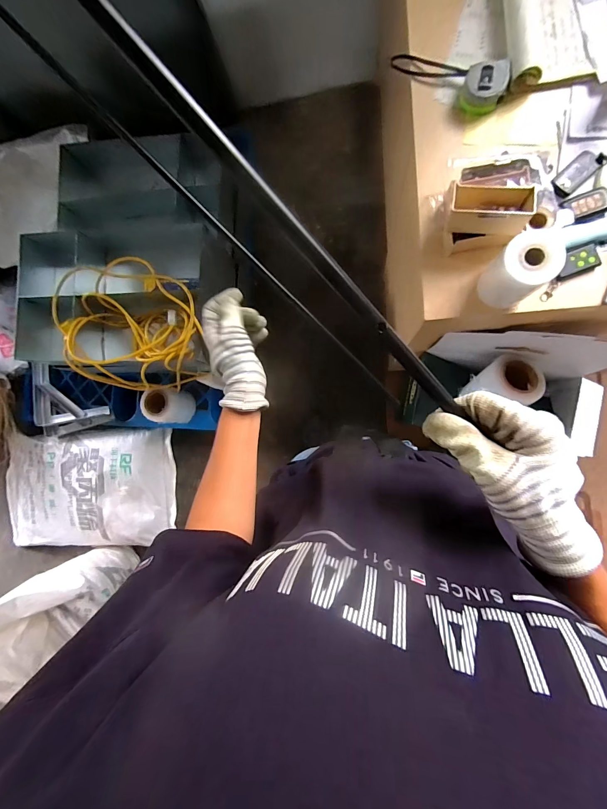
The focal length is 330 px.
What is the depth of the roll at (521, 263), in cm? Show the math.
Opposite edges: (477, 296), (564, 238)
Actual span ≈ 15.1 cm
Apparent span = √((564 - 477)² + (296 - 238)²) = 105 px
Depth = focal length × actual span / apparent span = 330 × 15.1 / 105 = 47.5 cm
